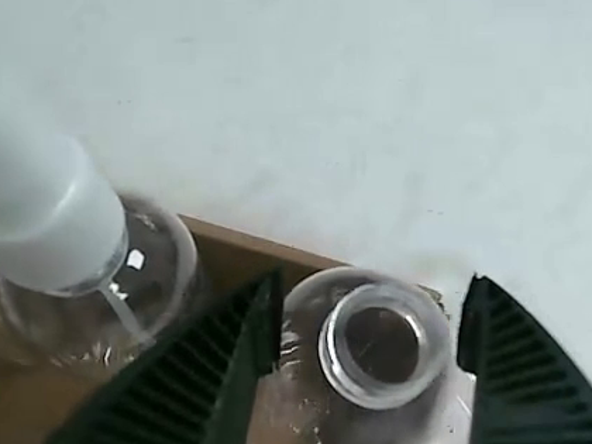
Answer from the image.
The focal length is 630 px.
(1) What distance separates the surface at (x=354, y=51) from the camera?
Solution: 0.275 m
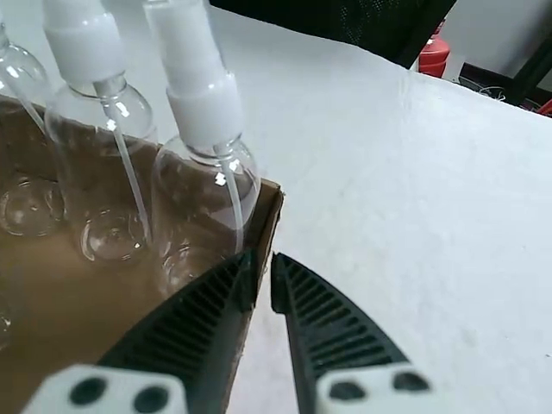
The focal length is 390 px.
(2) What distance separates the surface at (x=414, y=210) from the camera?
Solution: 0.301 m
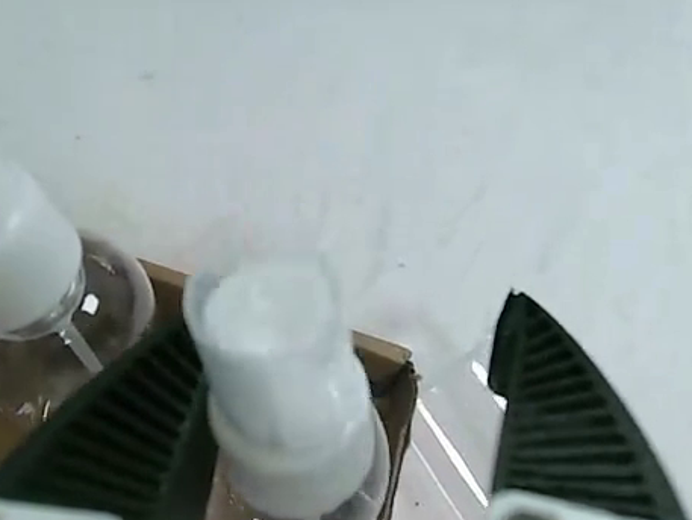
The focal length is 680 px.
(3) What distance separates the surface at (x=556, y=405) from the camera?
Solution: 0.100 m
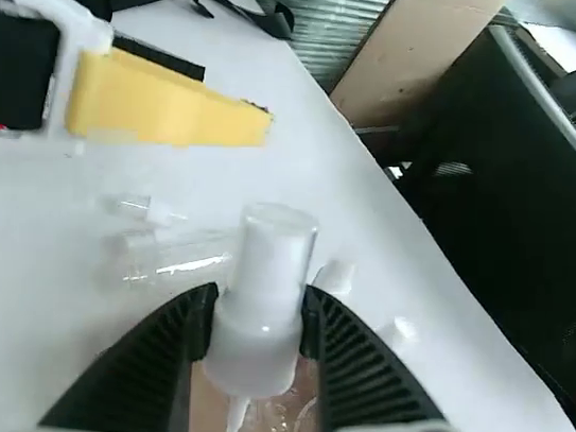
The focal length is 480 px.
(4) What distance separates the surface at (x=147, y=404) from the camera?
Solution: 0.087 m
